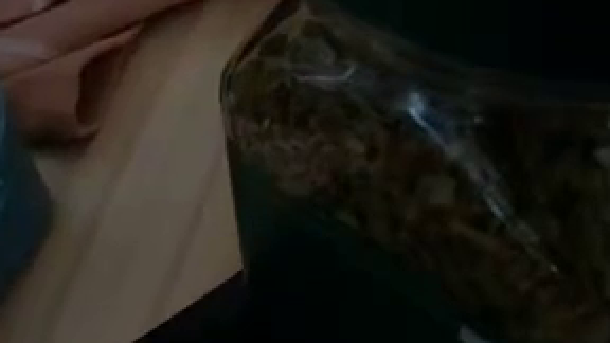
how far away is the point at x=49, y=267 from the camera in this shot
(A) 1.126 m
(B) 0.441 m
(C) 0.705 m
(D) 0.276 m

(D) 0.276 m

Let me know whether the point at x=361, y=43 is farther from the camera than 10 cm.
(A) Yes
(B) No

(B) No

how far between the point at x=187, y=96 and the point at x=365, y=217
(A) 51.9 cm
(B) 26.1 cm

(B) 26.1 cm

